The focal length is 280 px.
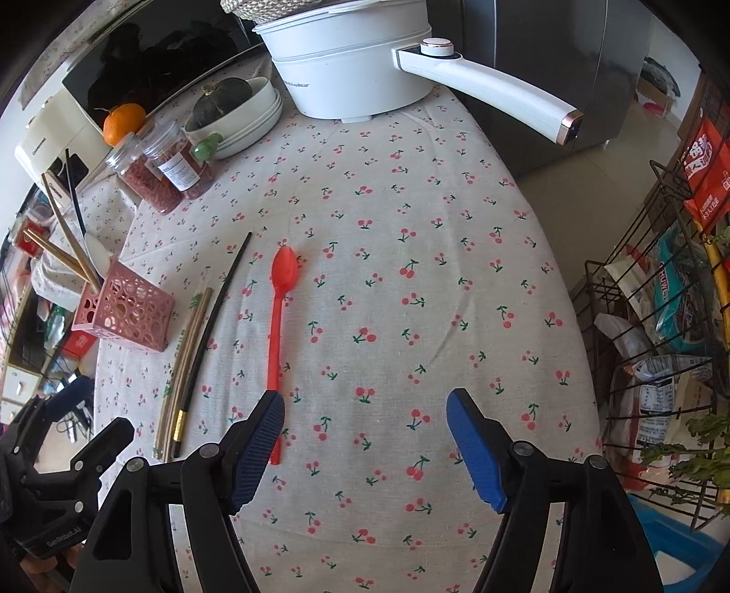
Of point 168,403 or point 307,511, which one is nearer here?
point 307,511

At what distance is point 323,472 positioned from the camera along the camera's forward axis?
18.5cm

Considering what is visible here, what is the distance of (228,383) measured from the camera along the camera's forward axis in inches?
8.86

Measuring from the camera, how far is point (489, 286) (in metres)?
0.21

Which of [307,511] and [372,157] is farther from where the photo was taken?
[372,157]

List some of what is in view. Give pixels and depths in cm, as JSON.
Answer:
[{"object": "red spoon", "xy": [278, 319], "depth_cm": 22.9}]

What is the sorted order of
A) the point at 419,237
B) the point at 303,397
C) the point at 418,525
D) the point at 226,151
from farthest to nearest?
the point at 226,151 > the point at 419,237 > the point at 303,397 > the point at 418,525

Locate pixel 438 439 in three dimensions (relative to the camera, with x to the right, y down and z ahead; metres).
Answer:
(0.049, 0.082, 0.178)

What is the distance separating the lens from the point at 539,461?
0.216 ft

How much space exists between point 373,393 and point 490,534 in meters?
0.14

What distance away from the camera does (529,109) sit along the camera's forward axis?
0.505ft

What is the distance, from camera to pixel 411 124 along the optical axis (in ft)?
0.97

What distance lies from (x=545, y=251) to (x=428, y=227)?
110 millimetres

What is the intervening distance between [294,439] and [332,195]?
23.8 centimetres

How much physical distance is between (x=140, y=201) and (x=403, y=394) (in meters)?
0.67

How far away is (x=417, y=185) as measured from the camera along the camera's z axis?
0.26 m

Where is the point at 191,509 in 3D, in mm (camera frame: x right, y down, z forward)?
(-44, 47, 48)

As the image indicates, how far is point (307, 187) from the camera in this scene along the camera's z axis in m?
0.29
